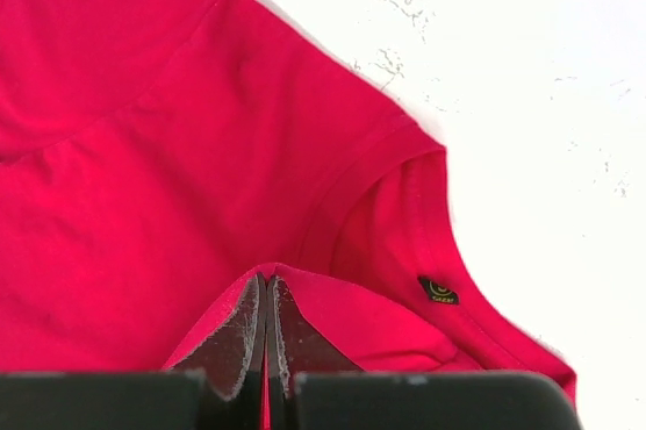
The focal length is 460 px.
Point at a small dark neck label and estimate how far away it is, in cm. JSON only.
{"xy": [439, 294], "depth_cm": 24.1}
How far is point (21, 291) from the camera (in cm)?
31.0
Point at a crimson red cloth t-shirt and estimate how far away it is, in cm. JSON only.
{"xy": [173, 149], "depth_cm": 27.4}
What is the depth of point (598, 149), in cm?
22.5
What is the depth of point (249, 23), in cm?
25.3
